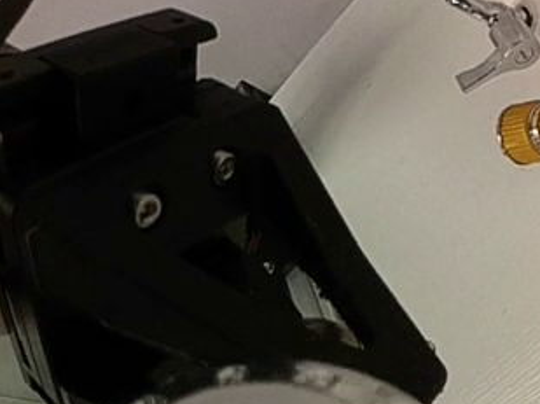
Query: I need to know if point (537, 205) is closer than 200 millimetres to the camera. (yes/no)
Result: No
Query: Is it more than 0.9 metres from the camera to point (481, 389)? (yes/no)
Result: No
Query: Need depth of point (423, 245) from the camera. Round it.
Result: 51 centimetres
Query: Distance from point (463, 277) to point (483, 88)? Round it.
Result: 17 centimetres
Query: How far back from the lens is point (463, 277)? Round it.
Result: 47 centimetres
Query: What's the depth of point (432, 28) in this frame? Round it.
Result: 59 centimetres
